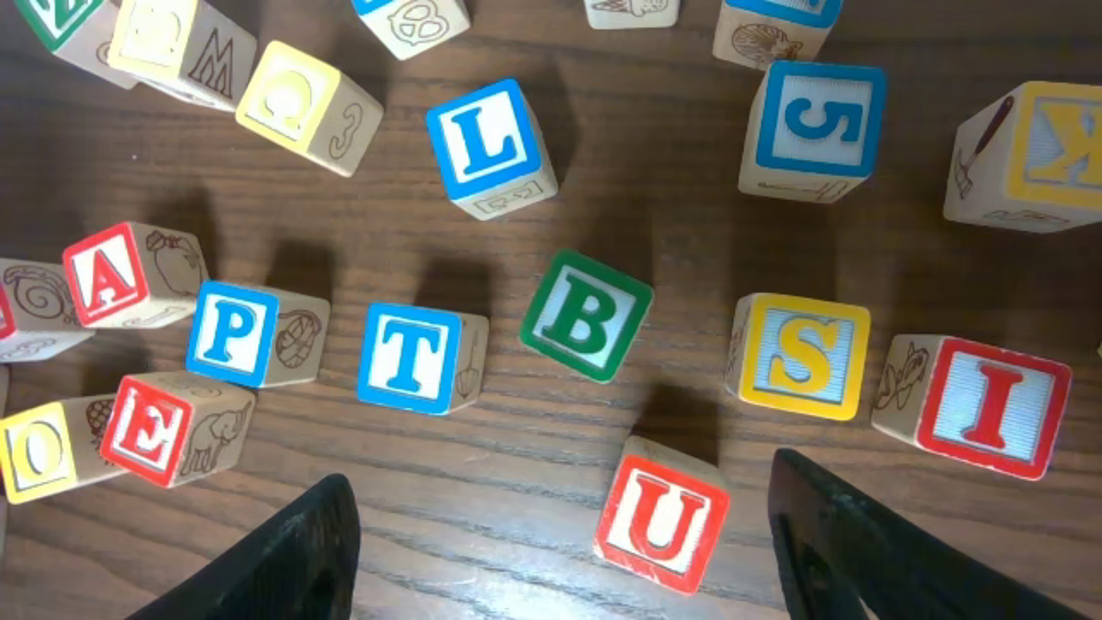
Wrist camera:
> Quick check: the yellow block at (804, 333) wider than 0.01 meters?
yes
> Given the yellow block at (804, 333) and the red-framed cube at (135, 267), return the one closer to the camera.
yellow block
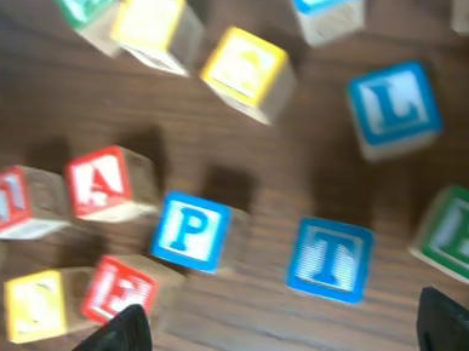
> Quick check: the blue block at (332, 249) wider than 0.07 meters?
no
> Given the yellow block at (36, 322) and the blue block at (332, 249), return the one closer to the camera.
blue block
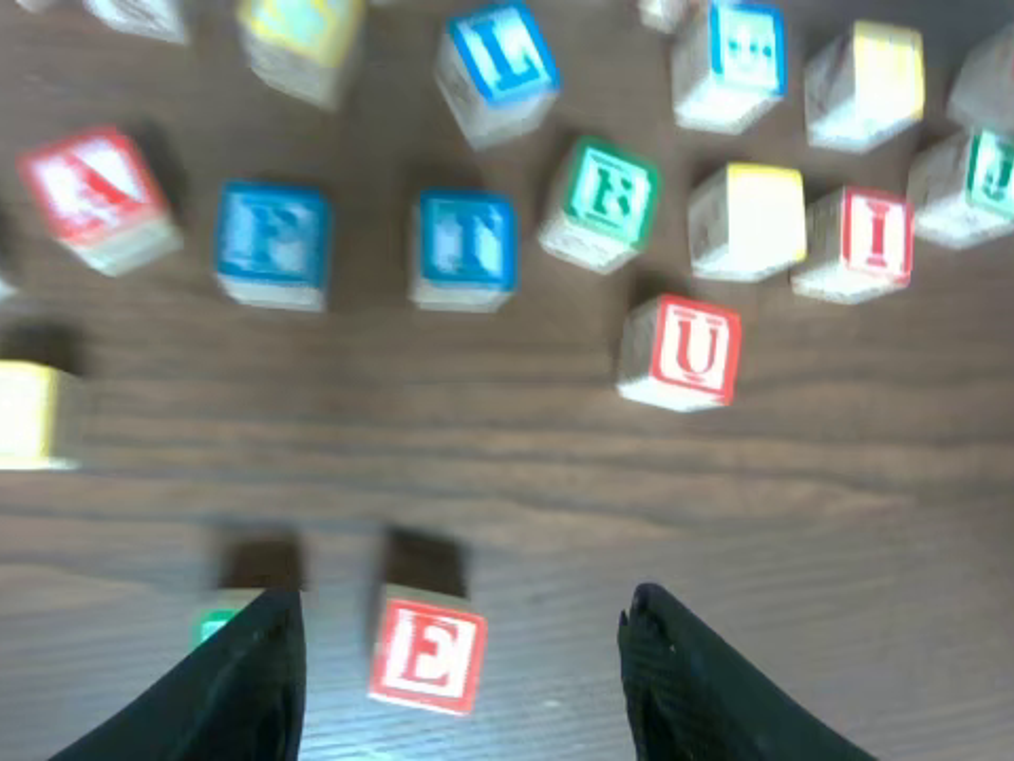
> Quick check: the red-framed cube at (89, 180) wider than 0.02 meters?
yes
